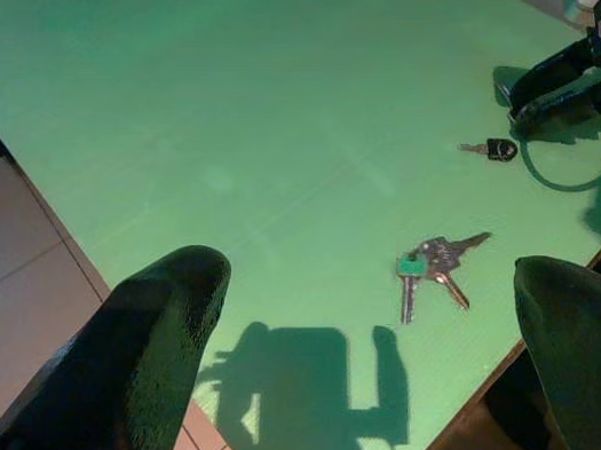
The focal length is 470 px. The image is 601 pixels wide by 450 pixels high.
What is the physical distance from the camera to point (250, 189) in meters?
0.325

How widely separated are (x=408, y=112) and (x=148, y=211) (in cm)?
20.4

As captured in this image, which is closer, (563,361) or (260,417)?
(563,361)

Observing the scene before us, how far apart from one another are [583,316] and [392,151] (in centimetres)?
27.2

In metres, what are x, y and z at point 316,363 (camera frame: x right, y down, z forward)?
(0.009, 0.079, 0.263)

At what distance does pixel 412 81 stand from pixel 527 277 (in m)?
0.307

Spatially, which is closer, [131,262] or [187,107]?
[131,262]

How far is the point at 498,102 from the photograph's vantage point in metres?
0.359

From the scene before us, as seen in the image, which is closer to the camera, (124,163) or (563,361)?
(563,361)

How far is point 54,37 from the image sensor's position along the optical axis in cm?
42.0

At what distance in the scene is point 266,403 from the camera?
25.3 centimetres

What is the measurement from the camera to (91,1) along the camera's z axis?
0.447 metres

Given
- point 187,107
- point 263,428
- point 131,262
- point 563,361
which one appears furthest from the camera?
point 187,107

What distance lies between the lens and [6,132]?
36.0 cm

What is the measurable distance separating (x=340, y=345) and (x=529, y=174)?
18.4cm

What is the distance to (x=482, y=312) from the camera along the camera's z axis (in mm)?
272

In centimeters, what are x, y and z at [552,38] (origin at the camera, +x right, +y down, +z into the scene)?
(22.0, -16.4, 39.7)

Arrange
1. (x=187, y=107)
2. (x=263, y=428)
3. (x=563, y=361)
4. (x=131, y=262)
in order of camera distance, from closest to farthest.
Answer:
1. (x=563, y=361)
2. (x=263, y=428)
3. (x=131, y=262)
4. (x=187, y=107)

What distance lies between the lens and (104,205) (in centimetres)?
32.3

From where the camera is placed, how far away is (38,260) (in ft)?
3.025

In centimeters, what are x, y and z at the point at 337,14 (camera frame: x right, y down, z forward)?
(3.3, -19.1, 42.5)

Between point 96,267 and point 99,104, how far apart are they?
0.145 m

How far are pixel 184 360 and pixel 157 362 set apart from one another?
0.011m
